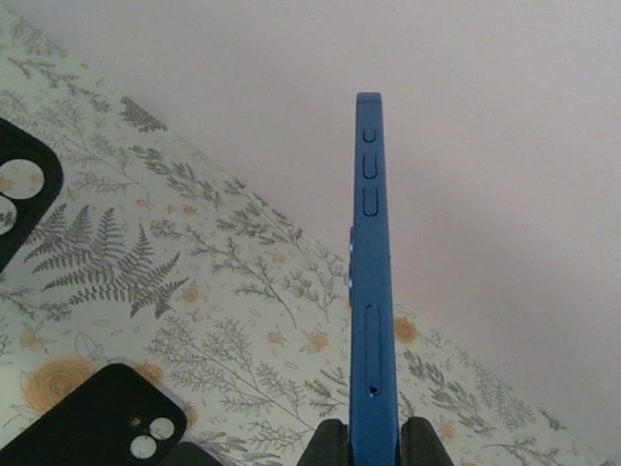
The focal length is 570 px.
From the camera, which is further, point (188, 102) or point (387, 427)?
point (188, 102)

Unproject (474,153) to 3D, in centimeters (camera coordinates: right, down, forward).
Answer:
(12.9, -6.3, 43.6)

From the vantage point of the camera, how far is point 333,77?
47.4 centimetres

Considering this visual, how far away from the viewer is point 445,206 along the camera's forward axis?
18.77 inches

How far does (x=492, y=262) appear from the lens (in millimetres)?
478

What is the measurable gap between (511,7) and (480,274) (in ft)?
0.740

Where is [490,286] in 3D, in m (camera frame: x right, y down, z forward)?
(0.162, 0.048, 0.493)

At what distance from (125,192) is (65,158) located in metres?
0.063

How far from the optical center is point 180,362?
44.9 cm

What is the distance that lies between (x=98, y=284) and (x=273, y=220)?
0.179 meters

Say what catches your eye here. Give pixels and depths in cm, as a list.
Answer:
- blue phone (371, 263): 11.3 cm

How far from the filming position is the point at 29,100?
577 mm

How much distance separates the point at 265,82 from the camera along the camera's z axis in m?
0.516

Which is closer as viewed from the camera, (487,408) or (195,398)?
(195,398)

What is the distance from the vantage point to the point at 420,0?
40.0cm

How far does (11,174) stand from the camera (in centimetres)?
24.2

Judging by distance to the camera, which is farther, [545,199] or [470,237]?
[470,237]

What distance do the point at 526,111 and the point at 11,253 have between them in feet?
1.086
